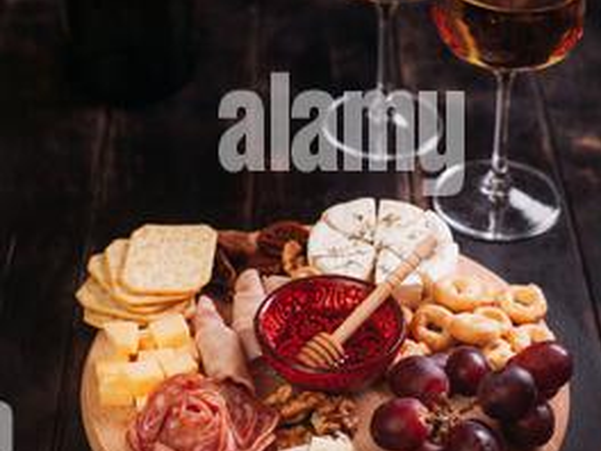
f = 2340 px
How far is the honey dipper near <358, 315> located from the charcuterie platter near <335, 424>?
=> Roughly 0.08 meters
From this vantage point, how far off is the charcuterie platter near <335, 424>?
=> Roughly 1.40 meters
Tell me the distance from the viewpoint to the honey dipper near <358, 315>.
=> Roughly 1.45 meters
